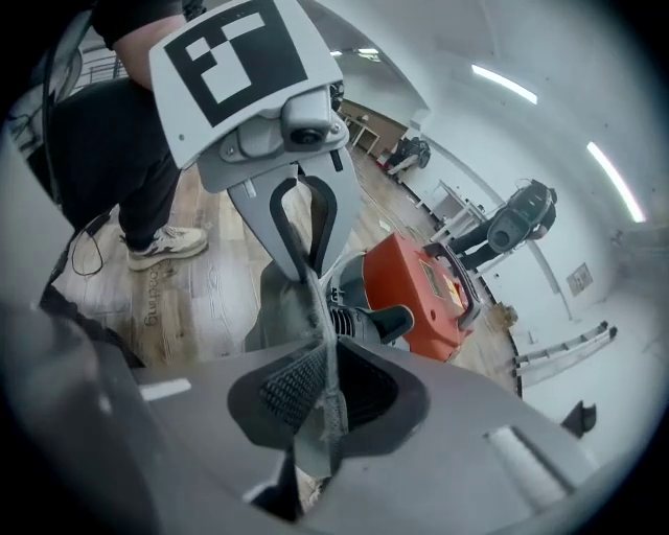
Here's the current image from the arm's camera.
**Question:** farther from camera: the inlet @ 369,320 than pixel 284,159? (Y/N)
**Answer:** Y.

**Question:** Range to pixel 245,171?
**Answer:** 9 cm.

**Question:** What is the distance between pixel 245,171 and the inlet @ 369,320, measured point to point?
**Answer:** 17 cm.

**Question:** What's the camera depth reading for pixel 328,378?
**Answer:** 9 cm.

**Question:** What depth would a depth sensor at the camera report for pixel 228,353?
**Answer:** 35 cm.

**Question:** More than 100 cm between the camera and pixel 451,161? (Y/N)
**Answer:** Y.

